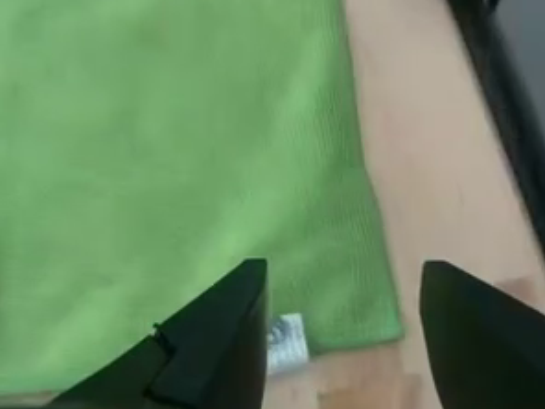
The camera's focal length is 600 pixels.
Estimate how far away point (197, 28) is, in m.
0.273
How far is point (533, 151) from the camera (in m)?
0.248
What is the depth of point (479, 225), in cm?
23.6
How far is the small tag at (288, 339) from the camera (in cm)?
21.1
